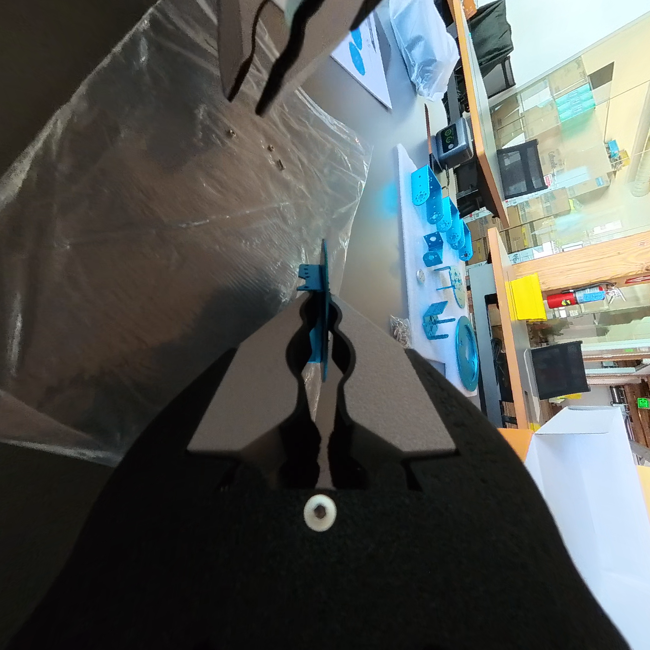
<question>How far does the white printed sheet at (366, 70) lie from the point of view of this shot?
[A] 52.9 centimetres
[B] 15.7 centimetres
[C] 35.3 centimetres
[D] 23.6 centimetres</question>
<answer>C</answer>
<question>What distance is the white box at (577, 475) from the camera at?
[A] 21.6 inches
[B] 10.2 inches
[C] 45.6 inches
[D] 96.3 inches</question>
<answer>A</answer>
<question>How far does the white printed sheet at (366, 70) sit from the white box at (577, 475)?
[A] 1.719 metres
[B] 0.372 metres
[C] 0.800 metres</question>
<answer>C</answer>
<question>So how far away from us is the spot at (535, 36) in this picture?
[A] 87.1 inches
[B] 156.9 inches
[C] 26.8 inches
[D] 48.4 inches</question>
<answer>B</answer>
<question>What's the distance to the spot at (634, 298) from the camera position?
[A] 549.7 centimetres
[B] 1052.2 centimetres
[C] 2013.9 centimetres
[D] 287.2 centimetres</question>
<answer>D</answer>
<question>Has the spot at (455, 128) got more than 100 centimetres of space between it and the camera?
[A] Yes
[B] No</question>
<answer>B</answer>
